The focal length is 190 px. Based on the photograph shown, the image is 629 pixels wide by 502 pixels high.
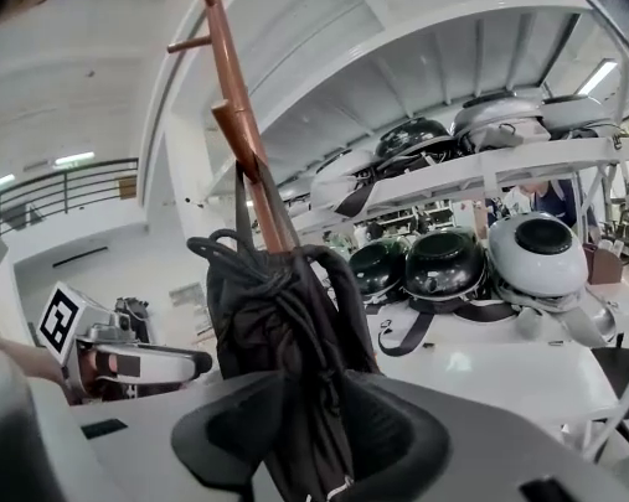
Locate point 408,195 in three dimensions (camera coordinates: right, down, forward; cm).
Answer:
(24.3, -14.9, 46.5)

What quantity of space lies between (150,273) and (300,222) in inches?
157.43

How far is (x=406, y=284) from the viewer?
24.21 inches

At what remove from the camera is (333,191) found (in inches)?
20.53

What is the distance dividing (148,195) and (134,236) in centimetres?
144.1

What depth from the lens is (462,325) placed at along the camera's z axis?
0.442 meters

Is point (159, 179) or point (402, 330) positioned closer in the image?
point (402, 330)

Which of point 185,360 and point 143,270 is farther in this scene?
point 143,270

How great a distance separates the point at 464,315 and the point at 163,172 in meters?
2.851

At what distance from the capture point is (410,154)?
0.511m

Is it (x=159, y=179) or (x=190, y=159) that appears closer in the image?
(x=190, y=159)

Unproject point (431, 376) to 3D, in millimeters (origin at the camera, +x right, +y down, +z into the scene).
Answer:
(586, 597, 724)

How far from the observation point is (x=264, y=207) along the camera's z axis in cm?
22.1

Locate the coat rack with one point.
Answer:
(237, 94)

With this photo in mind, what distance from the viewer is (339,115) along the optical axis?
2.567ft

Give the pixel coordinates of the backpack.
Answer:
[272, 306]

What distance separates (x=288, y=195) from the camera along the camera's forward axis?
0.904 metres

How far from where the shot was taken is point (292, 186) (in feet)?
3.054

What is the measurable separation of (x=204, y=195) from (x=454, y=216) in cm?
514.8
